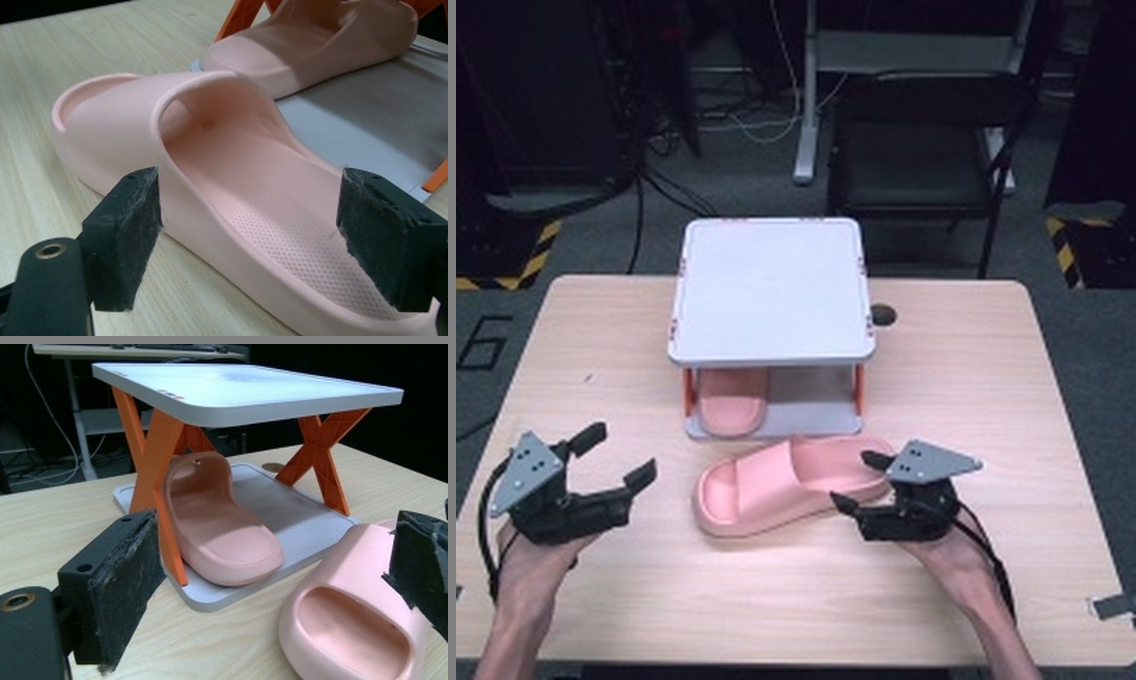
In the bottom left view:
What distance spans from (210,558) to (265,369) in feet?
1.01

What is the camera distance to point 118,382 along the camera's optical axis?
285mm

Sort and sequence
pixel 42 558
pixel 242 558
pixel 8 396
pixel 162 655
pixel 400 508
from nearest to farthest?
1. pixel 162 655
2. pixel 242 558
3. pixel 42 558
4. pixel 400 508
5. pixel 8 396

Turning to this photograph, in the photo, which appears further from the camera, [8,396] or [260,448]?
[8,396]

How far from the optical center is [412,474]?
0.56 meters

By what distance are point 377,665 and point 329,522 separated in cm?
21.2

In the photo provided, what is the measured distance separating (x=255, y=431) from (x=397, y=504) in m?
1.29

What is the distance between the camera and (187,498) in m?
0.38

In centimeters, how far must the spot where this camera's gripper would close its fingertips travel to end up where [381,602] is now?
12.9

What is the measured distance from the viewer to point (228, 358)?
1690mm

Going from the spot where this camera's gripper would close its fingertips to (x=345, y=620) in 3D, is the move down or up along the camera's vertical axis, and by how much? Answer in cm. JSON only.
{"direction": "down", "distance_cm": 7.3}

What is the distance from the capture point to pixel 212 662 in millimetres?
227

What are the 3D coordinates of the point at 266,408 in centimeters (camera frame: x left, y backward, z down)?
(-2.9, -19.9, -6.8)

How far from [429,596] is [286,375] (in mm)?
358

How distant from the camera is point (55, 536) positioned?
362 mm

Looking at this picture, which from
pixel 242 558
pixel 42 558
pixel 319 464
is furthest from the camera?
pixel 319 464

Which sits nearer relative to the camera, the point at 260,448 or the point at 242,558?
the point at 242,558

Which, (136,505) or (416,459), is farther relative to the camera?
(416,459)

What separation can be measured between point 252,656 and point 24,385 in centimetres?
216.6

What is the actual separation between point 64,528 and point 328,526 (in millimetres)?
317

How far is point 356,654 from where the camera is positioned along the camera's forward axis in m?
0.20

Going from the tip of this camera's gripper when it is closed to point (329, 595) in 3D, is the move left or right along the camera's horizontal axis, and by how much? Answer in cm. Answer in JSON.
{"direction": "right", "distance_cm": 6.3}

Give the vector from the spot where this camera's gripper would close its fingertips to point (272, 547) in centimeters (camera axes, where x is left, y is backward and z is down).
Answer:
(-2.7, -17.5, 2.6)

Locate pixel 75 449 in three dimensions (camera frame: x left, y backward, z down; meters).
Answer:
(0.968, -2.071, -0.408)

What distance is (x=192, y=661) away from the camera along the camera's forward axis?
228 millimetres

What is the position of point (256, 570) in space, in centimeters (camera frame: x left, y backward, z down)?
(-3.0, -26.8, 5.1)

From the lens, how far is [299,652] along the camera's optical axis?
199mm
